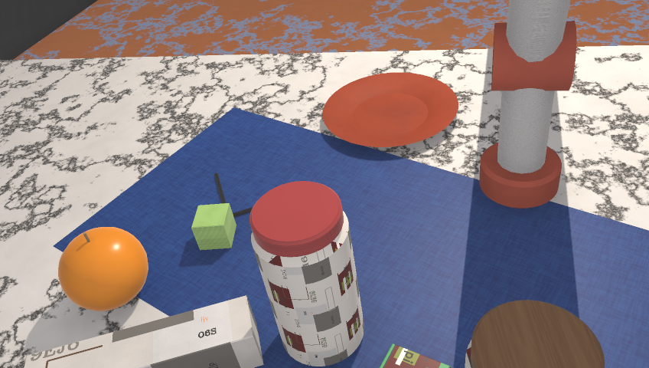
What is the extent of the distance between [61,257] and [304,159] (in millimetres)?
289

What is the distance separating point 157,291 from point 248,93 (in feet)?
1.182

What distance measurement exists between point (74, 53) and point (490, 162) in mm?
2687

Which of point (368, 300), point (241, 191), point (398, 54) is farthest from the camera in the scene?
point (398, 54)

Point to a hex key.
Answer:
[223,198]

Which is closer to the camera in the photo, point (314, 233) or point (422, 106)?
point (314, 233)

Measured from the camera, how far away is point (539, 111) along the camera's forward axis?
51.5 centimetres

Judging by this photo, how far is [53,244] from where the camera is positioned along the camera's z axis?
630 mm

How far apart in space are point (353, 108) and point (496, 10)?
202.8 centimetres

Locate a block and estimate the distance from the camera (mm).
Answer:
[214, 226], 567 mm

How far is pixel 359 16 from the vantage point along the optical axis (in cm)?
267.0

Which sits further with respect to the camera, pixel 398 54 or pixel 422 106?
pixel 398 54

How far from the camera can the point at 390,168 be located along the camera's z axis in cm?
65.0

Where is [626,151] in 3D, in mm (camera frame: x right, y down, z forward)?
(326, -35, 617)

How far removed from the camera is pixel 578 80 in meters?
0.735

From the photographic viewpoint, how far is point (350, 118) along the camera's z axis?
2.395ft

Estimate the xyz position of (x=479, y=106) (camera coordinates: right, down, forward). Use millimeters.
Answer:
(195, -98, 721)

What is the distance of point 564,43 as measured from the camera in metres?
0.470

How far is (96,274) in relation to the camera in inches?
19.64
